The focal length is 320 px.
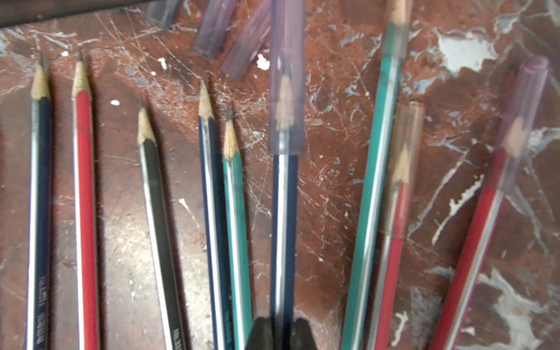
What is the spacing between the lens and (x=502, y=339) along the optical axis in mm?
128

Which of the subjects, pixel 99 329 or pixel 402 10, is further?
pixel 99 329

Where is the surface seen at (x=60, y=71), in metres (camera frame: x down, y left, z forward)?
(-0.042, 0.095, 0.137)

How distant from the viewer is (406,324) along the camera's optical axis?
131 millimetres

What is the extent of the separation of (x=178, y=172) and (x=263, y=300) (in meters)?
0.059

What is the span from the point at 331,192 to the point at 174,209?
0.064 metres

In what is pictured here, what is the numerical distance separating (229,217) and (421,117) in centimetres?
8.2

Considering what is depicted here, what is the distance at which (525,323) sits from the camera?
12.7 centimetres

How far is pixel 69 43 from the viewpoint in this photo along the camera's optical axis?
5.37 inches

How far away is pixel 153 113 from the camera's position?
135 millimetres

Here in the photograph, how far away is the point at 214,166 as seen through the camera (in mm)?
130

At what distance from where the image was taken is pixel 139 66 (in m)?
0.134

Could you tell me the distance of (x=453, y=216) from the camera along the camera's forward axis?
12.7 centimetres

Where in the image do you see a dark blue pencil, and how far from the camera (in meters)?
[283,231], 0.095 meters

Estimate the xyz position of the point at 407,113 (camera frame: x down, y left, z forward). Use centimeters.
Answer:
(-2.2, -4.8, 12.2)

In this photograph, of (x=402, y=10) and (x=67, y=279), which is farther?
(x=67, y=279)

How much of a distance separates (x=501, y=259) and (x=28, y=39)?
0.695 ft
